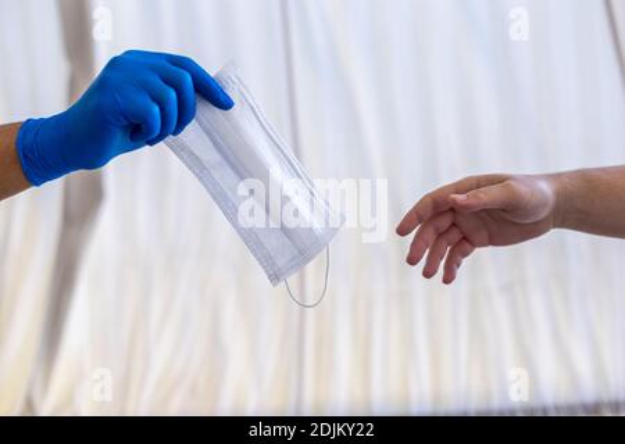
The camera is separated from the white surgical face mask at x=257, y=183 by 79.2 centimeters.
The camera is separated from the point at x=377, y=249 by 104.5 centimeters.
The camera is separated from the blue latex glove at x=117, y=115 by 74.4 centimeters.
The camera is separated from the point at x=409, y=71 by 104.8 centimeters.
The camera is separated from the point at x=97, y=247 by 102.5 centimeters.
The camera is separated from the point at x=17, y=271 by 101.6 centimeters.
